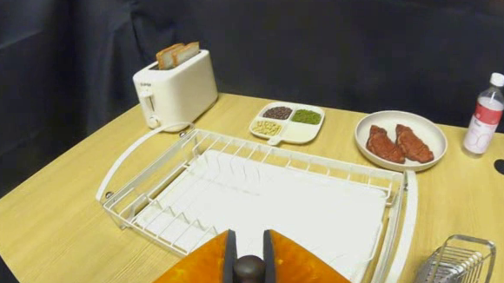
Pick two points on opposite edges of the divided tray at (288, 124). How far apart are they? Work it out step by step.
True size: about 15.5 cm
Edges: (250, 123), (322, 123)
Size in pixels = 322 - 250 = 72 px
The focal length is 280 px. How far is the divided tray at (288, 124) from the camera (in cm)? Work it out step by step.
Depth = focal length * true size / size in pixels = 280 * 15.5 / 72 = 60.3 cm
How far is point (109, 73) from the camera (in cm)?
93.7
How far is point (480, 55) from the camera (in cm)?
46.7
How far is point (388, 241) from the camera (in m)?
0.307
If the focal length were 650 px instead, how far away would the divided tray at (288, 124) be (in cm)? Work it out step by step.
Depth = focal length * true size / size in pixels = 650 * 15.5 / 72 = 139.9 cm
